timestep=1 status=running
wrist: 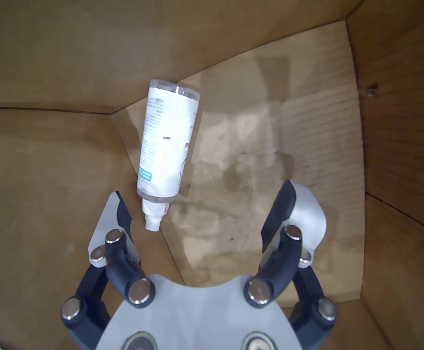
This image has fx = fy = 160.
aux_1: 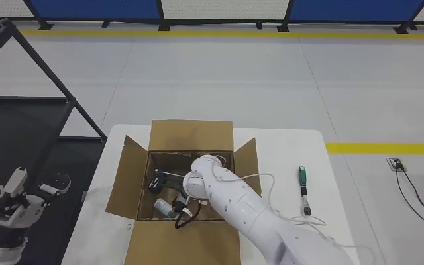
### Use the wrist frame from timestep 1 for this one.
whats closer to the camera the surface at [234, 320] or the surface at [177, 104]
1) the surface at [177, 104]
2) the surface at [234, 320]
2) the surface at [234, 320]

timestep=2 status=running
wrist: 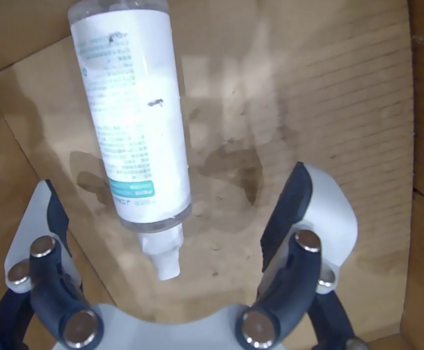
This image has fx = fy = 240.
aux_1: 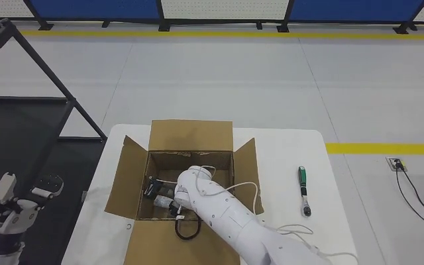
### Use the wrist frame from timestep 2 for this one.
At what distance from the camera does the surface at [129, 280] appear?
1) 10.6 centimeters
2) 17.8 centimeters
2) 17.8 centimeters

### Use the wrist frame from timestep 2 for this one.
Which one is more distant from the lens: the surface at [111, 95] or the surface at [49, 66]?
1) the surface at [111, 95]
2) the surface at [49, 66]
2) the surface at [49, 66]

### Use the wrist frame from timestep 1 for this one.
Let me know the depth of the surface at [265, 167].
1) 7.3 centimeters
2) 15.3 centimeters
2) 15.3 centimeters

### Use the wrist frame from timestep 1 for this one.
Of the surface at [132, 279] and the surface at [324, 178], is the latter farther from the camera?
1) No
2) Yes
2) Yes

